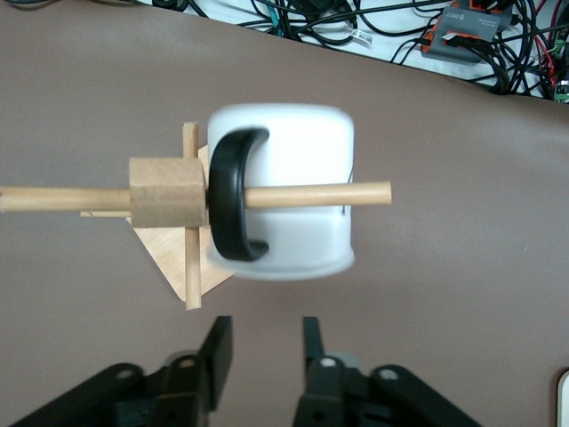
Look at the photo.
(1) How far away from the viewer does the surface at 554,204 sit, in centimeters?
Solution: 56.5 cm
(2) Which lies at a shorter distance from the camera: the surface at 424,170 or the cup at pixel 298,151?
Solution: The cup at pixel 298,151
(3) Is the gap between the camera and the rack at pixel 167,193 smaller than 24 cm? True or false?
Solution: True
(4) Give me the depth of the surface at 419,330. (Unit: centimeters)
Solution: 51.2 cm
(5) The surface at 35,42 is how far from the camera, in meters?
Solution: 0.421 m
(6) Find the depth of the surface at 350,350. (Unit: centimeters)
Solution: 49.0 cm
